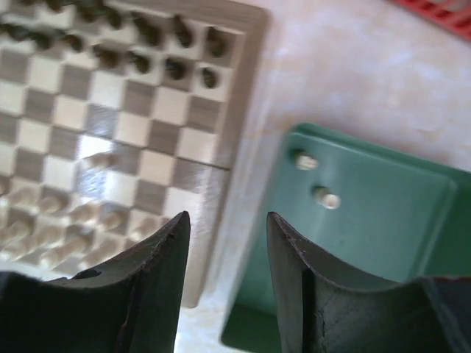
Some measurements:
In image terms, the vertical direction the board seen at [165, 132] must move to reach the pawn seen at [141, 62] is up.
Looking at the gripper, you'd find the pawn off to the left in this shot.
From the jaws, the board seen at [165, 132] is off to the left as seen in the photo.
